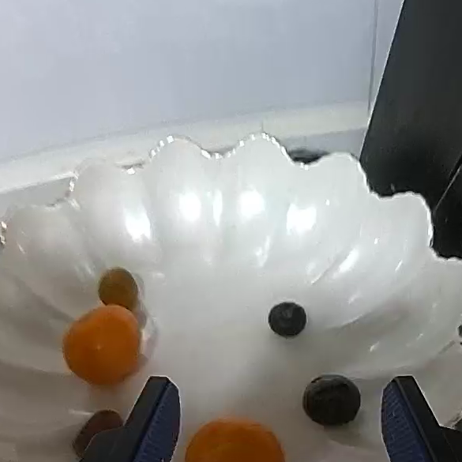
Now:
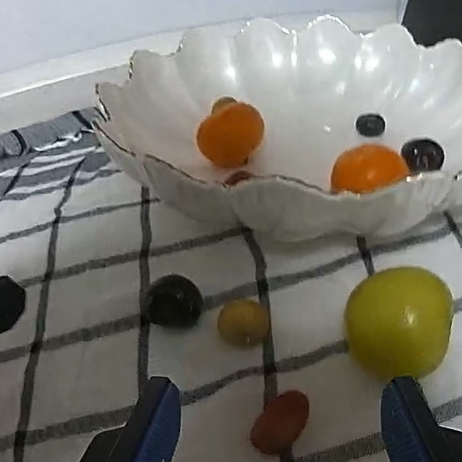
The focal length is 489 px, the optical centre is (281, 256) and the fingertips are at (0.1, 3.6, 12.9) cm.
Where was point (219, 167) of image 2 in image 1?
[92, 383]
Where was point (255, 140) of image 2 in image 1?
[133, 359]
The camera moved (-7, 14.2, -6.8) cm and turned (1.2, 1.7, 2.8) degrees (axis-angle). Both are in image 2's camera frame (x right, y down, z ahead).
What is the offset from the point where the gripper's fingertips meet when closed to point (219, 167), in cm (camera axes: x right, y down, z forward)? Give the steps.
Match in image 1: (92, 383)
Lens distortion: significant, but it mostly cancels in the depth
With the camera's turn undone = (92, 383) rotated by (-1.2, -1.7, -2.8) degrees = (81, 405)
Disparity in y = 405 - 167 = 238 px
Pixels from centre = 405 - 256 = 149 px
Depth = (focal length * move down - pixels from centre * move ahead) / disparity = (489 * 14.2 - 149 * (-6.8)) / 238 = (6943.8 - (-1013.2)) / 238 = 7957 / 238 = 33.4 cm
Right of the camera = (x - centre x) * depth / focal length = (219 - 281) * 33.4 / 489 = -4.2 cm
Down from the camera = (y - centre y) * depth / focal length = (167 - 256) * 33.4 / 489 = -6.1 cm
Offset = (right, down, depth) - fingertips = (-4.2, -6.1, 33.4) - (0.1, 3.6, 12.9) = (-4.3, -9.7, 20.5) cm
Would the fingertips close on that exact spot? no
